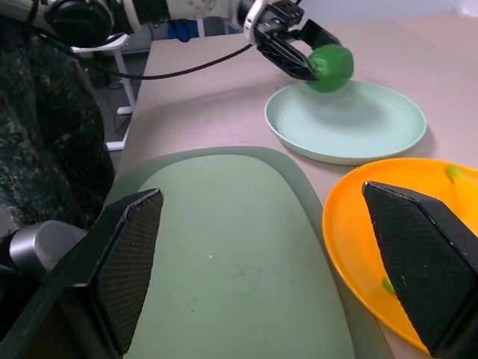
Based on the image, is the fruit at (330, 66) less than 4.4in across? yes
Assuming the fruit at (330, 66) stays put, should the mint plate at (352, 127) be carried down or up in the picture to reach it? up
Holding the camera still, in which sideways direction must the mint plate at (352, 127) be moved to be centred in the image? left
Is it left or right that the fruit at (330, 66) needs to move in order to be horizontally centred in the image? left
